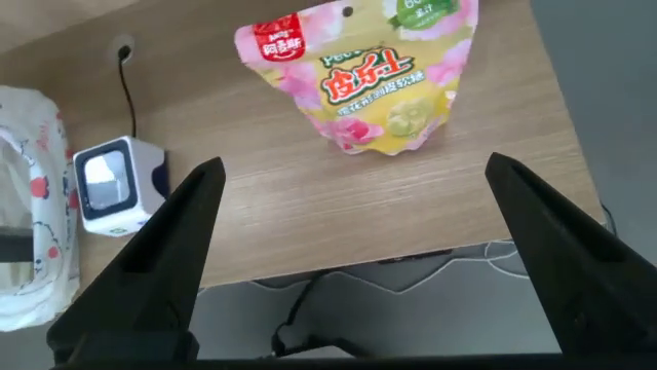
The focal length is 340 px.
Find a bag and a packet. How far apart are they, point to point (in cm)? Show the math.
Bag: pixel (33, 301), depth ≈ 43.7 cm
Packet: pixel (363, 58), depth ≈ 27.6 cm
Offset across the image ≈ 49.4 cm
Depth offset = 43.7 - 27.6 = 16.1 cm
Distance = √(offset across the image² + depth offset²) = √(49.4² + 16.1²) = 52.0 cm
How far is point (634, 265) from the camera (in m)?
0.071
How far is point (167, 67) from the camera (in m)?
0.532
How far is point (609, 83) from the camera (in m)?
1.034
